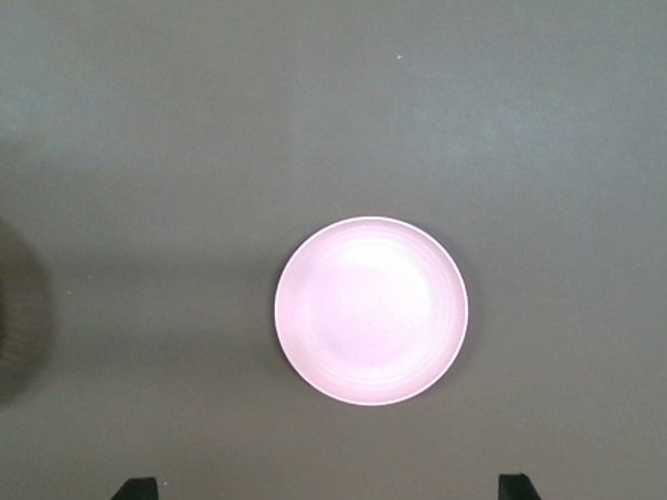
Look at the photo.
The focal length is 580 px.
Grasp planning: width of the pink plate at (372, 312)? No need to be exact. approx. 20 centimeters
